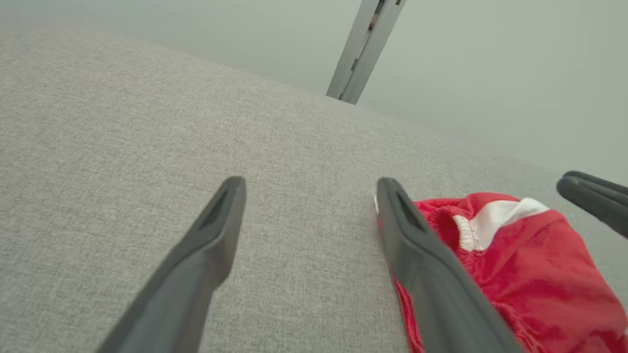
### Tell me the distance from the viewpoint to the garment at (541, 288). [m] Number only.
0.208

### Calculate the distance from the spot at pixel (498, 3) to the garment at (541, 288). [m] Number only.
0.619

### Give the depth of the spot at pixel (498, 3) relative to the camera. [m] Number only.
0.625

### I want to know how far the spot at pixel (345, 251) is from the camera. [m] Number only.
0.220

